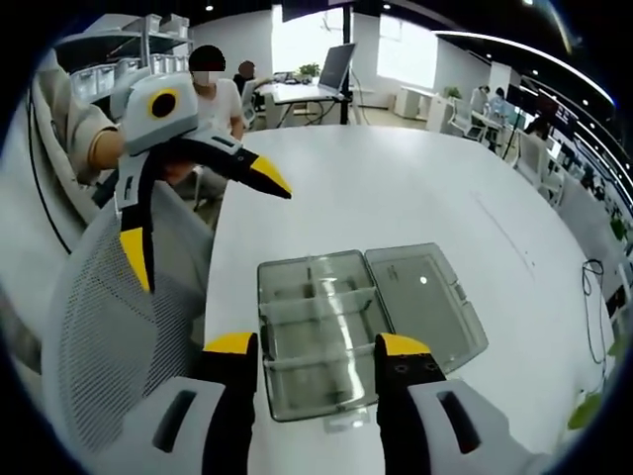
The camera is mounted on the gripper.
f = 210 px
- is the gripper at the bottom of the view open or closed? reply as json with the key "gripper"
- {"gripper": "open"}
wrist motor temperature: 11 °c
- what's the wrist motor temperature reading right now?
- 11 °c
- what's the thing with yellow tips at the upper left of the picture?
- it's another gripper with black and yellow fingers, like a hand-held one.
- Tell me the depth offset from point (265, 258) to point (316, 217).
- Point (316, 217) is farther by 0.057 m.
- Depth order question: does the box at (308, 401) come after point (336, 261) going away from the camera?
- No
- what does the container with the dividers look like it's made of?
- it looks like see-through greyish plastic.
